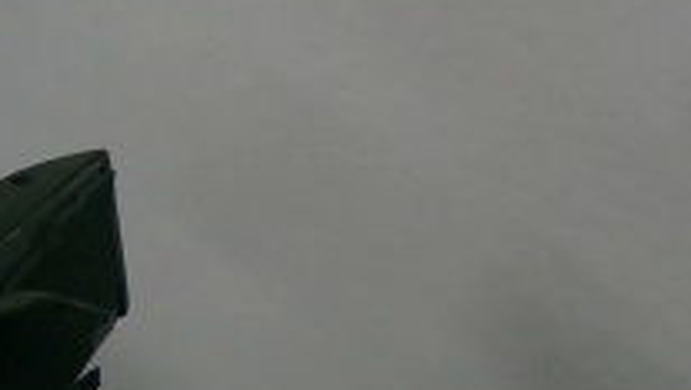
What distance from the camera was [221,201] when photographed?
6.85 inches

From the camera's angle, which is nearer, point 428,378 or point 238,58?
point 428,378

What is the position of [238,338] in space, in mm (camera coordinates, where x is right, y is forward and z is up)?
(-23, 162, -31)

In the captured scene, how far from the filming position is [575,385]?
0.480 ft

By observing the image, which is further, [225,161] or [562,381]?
[225,161]

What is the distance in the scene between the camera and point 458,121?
170 mm

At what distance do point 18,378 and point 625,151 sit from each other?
132 mm

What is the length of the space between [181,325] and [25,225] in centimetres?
9.4

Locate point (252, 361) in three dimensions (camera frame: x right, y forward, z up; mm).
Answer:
(-19, 160, -35)

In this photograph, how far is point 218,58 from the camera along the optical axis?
0.19 metres

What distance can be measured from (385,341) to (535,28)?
8.4 cm

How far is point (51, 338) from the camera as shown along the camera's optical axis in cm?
7.6

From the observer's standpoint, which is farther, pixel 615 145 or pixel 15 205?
pixel 615 145

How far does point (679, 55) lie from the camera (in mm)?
166

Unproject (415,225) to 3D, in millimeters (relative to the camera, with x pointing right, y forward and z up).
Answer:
(16, 164, -7)

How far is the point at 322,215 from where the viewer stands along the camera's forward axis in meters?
0.17

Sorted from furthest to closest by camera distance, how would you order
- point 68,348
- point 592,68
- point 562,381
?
point 592,68
point 562,381
point 68,348

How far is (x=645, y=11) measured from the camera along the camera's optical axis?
0.17 metres

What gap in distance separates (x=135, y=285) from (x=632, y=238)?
0.11 m

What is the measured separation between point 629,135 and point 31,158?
0.14 m

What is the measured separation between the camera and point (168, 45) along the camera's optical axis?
192mm

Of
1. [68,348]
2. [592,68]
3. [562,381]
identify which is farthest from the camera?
[592,68]

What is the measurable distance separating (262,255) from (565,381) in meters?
0.07
